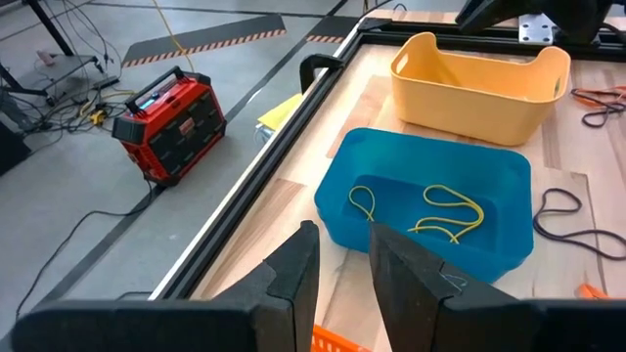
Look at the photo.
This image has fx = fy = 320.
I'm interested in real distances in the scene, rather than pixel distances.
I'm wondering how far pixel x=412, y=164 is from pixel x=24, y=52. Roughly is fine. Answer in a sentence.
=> Measured point to point, pixel x=24, y=52 and pixel x=412, y=164 are 4.0 metres apart.
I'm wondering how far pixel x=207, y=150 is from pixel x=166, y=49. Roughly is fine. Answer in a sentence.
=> Measured point to point, pixel x=166, y=49 and pixel x=207, y=150 are 1.7 metres apart.
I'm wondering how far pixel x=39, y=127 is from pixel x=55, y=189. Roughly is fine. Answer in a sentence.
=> Measured point to point, pixel x=55, y=189 and pixel x=39, y=127 are 0.8 metres apart.
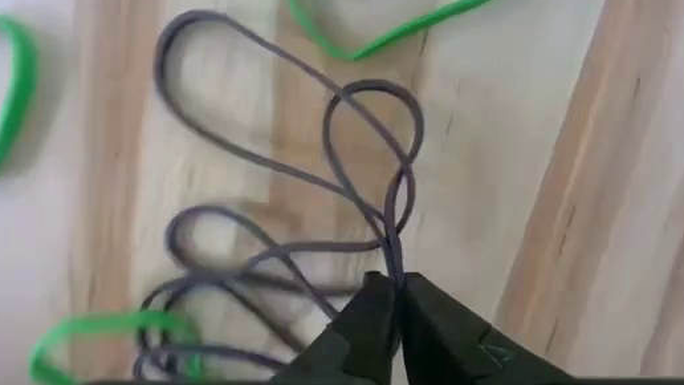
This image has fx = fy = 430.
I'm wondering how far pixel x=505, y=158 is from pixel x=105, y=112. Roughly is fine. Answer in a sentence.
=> Measured point to point, pixel x=105, y=112 and pixel x=505, y=158 are 0.1 metres apart.
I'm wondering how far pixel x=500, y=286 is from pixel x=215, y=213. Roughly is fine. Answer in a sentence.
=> Measured point to point, pixel x=215, y=213 and pixel x=500, y=286 are 0.1 metres apart.
